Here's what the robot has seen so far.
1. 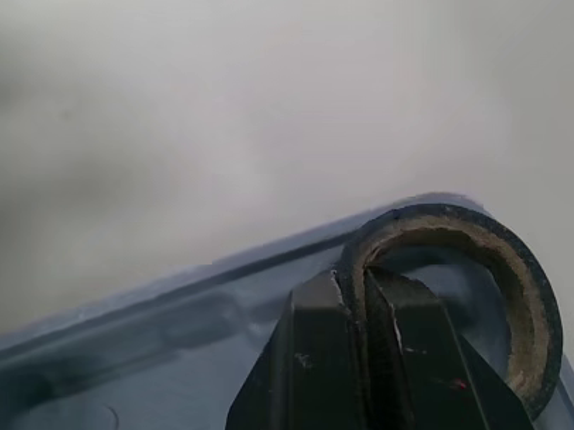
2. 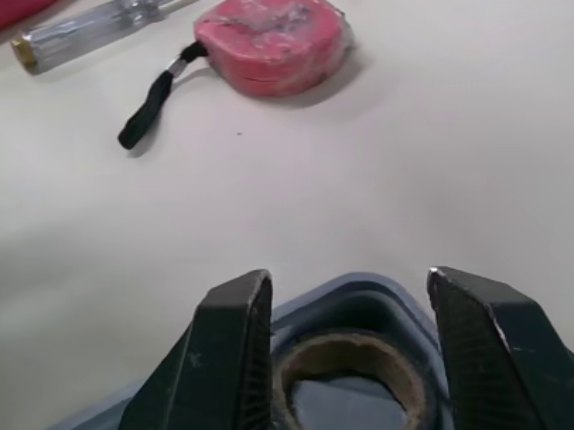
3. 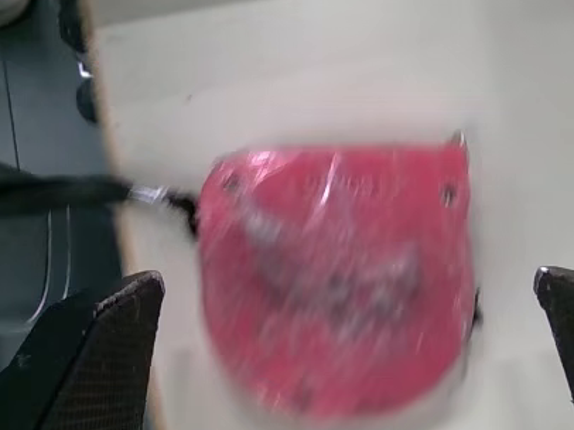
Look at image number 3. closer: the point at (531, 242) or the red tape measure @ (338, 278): the red tape measure @ (338, 278)
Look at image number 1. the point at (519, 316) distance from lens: 3.7 inches
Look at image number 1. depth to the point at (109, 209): 5.5 inches
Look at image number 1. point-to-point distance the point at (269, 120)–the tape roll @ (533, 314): 3.3 inches
